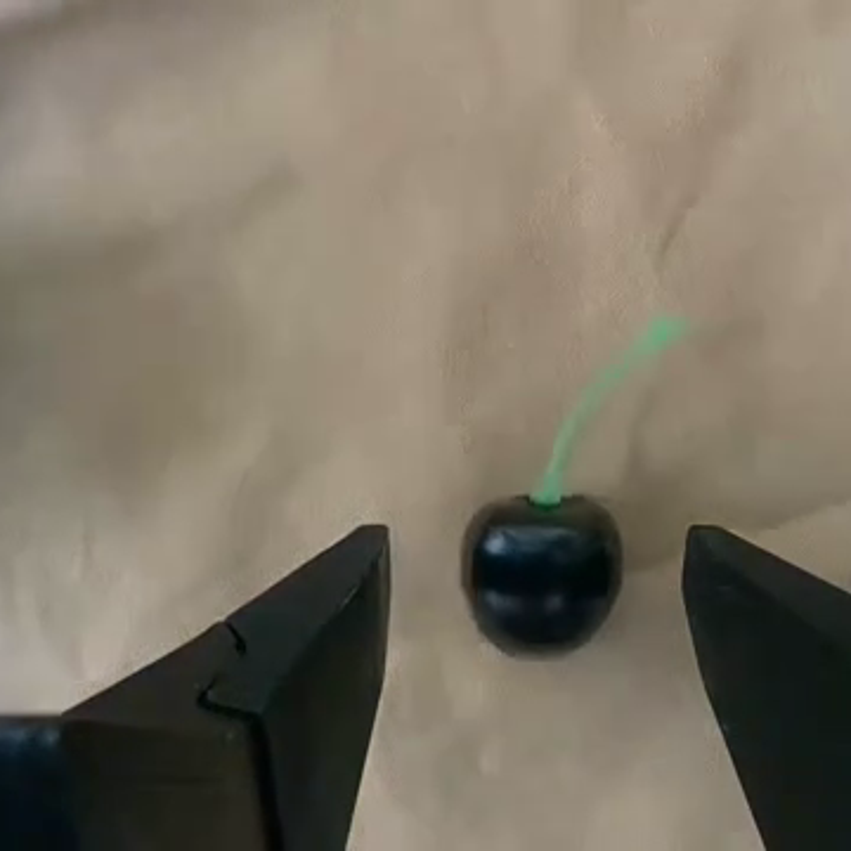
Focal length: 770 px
Question: would the dark cherry be more than 9.9 mm across
[A] No
[B] Yes
Answer: B

Question: What's the depth of the dark cherry in this frame?
[A] 30 mm
[B] 110 mm
[C] 57 mm
[D] 212 mm
Answer: B

